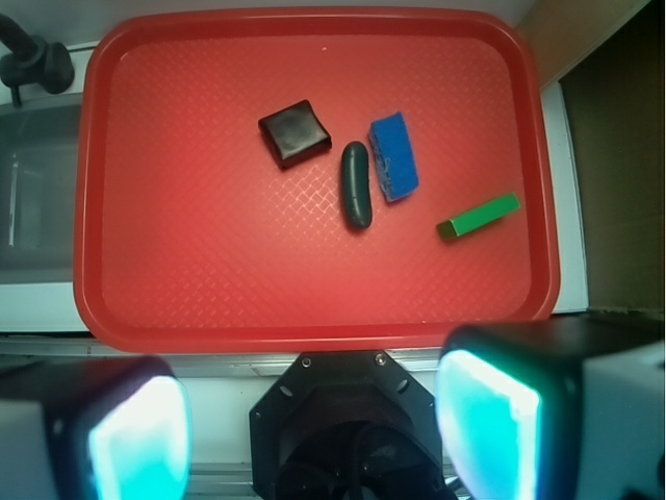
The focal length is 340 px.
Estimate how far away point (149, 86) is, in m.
0.305
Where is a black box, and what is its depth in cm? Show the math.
Position in the image: (293, 131)
Endpoints: (268, 147), (318, 122)
Span in pixels = √((318 - 268)² + (147 - 122)²) = 56 px
Actual span ≈ 4.8 cm
Distance from the camera = focal length · actual span / span in pixels = 340 · 4.8 / 56 = 29.1 cm
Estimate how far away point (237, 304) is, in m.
0.291
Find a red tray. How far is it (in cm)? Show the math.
Position in the image: (187, 271)
Endpoints: (77, 183), (549, 178)
Span in pixels = √((549 - 77)² + (183 - 178)²) = 472 px
Actual span ≈ 41.1 cm
Distance from the camera = focal length · actual span / span in pixels = 340 · 41.1 / 472 = 29.6 cm
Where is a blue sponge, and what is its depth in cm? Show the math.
Position in the image: (394, 157)
Endpoints: (385, 117), (403, 198)
Span in pixels = √((403 - 385)² + (198 - 117)²) = 83 px
Actual span ≈ 7.1 cm
Distance from the camera = focal length · actual span / span in pixels = 340 · 7.1 / 83 = 29.1 cm
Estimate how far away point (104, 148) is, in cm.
29.8
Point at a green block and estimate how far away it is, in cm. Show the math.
Position in the image: (478, 218)
Endpoints: (441, 235), (518, 198)
Span in pixels = √((518 - 441)² + (235 - 198)²) = 85 px
Actual span ≈ 7.0 cm
Distance from the camera = focal length · actual span / span in pixels = 340 · 7.0 / 85 = 28.0 cm
